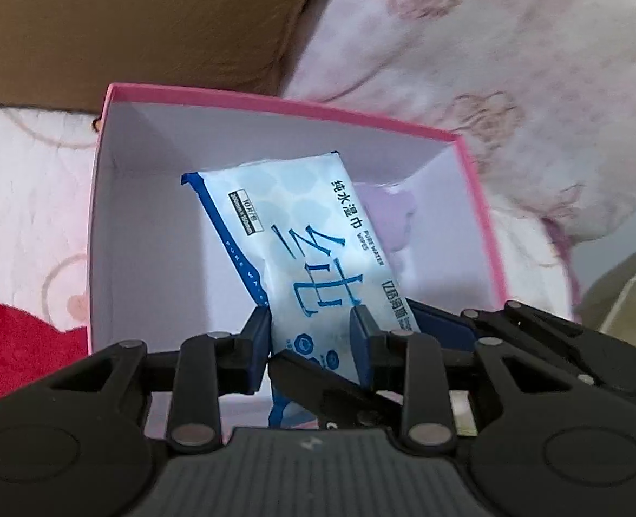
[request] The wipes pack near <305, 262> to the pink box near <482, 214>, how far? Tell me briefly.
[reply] I'd say 20.5 cm.
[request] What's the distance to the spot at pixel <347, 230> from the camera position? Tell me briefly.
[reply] 17.6 cm.
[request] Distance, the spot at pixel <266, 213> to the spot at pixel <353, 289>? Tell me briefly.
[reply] About 4.7 cm, straight-line.
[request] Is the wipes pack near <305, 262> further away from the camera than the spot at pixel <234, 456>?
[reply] yes
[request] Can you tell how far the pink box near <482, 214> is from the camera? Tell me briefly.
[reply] About 30.7 cm from the camera.
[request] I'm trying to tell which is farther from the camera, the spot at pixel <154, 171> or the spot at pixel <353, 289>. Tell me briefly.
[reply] the spot at pixel <154, 171>
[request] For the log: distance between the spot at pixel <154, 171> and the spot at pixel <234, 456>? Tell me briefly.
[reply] That's roughly 29.2 cm.
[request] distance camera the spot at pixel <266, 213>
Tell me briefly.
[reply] Roughly 15.9 cm from the viewpoint.
